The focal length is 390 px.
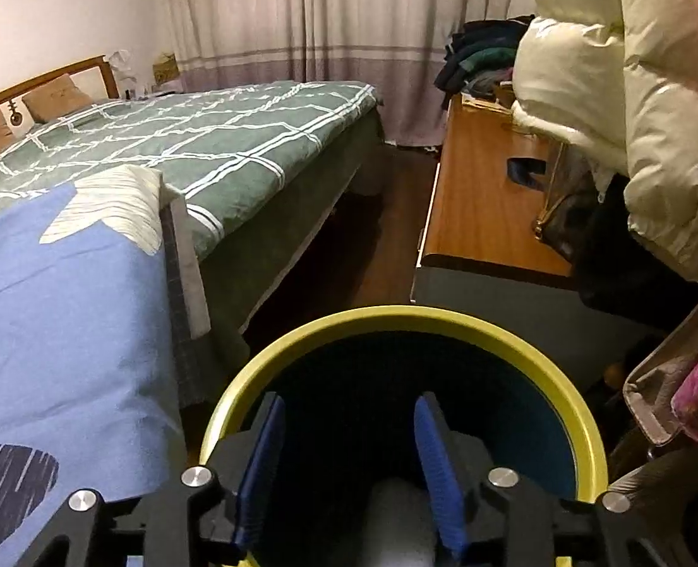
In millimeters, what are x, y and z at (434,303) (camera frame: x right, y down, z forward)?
(137, 31, 614)

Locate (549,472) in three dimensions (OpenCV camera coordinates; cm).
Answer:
(13.7, 12.6, 21.4)

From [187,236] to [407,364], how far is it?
0.364 metres

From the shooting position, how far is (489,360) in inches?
10.58

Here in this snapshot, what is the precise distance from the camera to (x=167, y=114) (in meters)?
1.712

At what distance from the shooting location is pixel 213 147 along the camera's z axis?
3.522 feet

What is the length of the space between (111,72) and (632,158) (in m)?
3.447

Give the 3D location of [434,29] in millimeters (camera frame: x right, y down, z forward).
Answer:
(612, -1841, 2313)

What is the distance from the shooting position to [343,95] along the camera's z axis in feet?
5.577

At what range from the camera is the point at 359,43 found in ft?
8.095

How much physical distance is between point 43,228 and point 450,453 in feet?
1.343

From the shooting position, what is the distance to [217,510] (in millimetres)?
66

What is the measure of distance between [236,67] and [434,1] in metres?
1.649

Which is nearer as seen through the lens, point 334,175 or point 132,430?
point 132,430

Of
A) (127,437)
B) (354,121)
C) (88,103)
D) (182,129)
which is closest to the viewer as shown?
(127,437)

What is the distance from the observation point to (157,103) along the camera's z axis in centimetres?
211.2

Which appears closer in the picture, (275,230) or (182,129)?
(275,230)

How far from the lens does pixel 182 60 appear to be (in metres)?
2.792

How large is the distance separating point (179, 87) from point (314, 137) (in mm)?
2582

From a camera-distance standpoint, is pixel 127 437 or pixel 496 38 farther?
pixel 496 38

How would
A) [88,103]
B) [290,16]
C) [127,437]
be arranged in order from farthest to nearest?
1. [290,16]
2. [88,103]
3. [127,437]

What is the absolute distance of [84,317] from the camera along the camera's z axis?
0.210 m

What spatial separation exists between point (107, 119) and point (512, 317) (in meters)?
2.516
